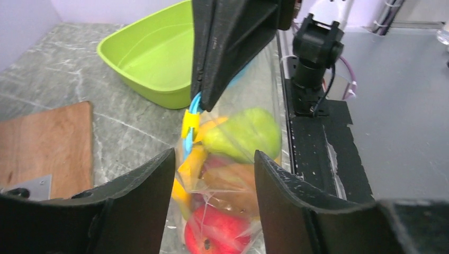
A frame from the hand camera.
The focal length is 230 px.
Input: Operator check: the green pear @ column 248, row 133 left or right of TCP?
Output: right
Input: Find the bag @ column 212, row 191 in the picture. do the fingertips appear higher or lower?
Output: higher
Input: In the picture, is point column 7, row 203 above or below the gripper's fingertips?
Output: below
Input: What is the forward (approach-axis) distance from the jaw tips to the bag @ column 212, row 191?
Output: 18 millimeters
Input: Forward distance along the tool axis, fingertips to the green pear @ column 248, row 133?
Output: 68 millimeters
